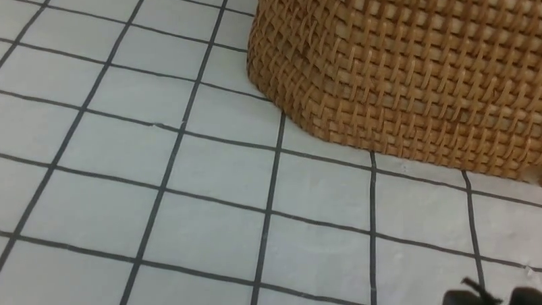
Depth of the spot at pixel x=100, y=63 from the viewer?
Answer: I'd estimate 12.2 in.
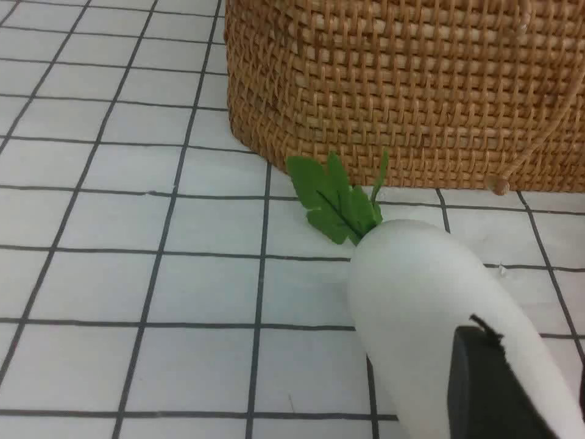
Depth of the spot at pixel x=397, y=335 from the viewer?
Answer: I'd estimate 7.3 in.
